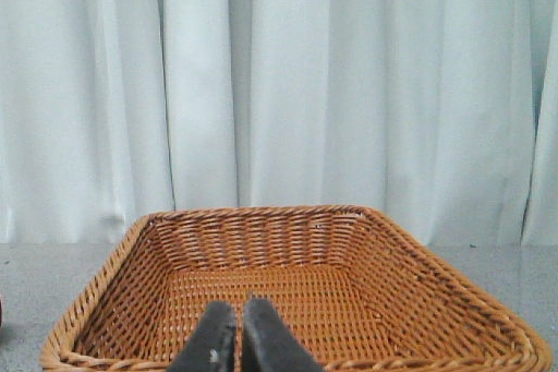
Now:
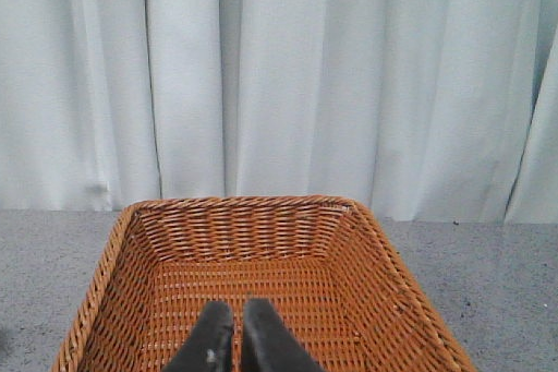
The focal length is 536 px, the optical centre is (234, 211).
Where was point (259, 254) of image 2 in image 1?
[275, 263]
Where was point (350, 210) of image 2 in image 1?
[363, 214]
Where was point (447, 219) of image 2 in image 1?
[463, 243]
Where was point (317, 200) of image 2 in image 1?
[330, 208]
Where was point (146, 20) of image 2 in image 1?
[163, 55]
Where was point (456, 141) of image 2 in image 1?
[463, 159]
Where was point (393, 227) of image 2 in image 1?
hidden
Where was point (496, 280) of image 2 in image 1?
[519, 285]
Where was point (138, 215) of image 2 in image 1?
[153, 224]
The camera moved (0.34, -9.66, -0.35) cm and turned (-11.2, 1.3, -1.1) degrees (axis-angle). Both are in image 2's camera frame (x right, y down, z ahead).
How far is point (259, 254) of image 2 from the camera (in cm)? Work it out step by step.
Same point in image 1: (275, 263)
Lens distortion: small
Corrected for the turn = (275, 263) rotated by (11.2, -1.3, 1.1) degrees = (263, 159)
Shift in y = 159 - 254 = -95 px
Pixels from centre = 159 - 211 = -52 px
Depth = (focal length * move down - pixels from centre * move ahead) / shift = (536 * (-9.66) - (-52) * (-0.35)) / (-95) = (-5177.76 - 18.2) / (-95) = -5195.96 / (-95) = 54.7 cm
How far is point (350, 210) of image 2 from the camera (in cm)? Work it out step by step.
Same point in image 1: (363, 214)
Lens distortion: small
Corrected for the turn = (363, 214) rotated by (11.2, -1.3, 1.1) degrees = (353, 111)
Shift in y = 111 - 210 = -99 px
Pixels from centre = 111 - 211 = -100 px
Depth = (focal length * move down - pixels from centre * move ahead) / shift = (536 * (-9.66) - (-100) * (-0.35)) / (-99) = (-5177.76 - 35) / (-99) = -5212.76 / (-99) = 52.7 cm
